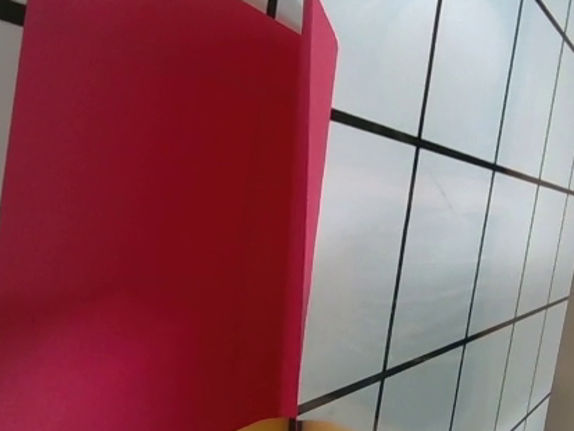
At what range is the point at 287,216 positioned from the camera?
162 millimetres

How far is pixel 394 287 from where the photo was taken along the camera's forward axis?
0.23 meters

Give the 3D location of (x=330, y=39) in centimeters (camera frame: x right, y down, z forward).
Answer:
(1.3, -5.3, 17.0)

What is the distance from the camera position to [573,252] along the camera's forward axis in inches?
20.70

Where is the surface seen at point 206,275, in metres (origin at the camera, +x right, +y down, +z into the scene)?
(-0.021, 0.016, 0.141)

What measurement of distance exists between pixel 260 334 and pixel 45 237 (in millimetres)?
74

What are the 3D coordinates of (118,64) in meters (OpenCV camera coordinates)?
(-0.034, -0.031, 0.114)

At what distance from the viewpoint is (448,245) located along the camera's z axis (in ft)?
0.89

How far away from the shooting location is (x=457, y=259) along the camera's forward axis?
0.28 metres

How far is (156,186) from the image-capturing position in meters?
0.12

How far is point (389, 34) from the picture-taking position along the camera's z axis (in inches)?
7.80

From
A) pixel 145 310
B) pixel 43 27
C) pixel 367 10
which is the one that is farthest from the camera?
pixel 367 10

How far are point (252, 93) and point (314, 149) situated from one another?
0.03 meters

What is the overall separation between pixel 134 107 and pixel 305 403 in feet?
0.40

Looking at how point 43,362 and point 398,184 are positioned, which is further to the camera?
point 398,184

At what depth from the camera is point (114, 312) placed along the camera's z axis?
12.1 centimetres

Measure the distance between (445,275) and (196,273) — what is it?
17.0 cm

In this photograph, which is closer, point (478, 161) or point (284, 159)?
point (284, 159)

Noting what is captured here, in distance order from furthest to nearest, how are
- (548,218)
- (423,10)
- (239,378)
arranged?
(548,218) → (423,10) → (239,378)

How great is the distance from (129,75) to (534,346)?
0.44 m

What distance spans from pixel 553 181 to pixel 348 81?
300mm

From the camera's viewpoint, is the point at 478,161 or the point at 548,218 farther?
the point at 548,218

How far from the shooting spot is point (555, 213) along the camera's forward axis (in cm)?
43.9
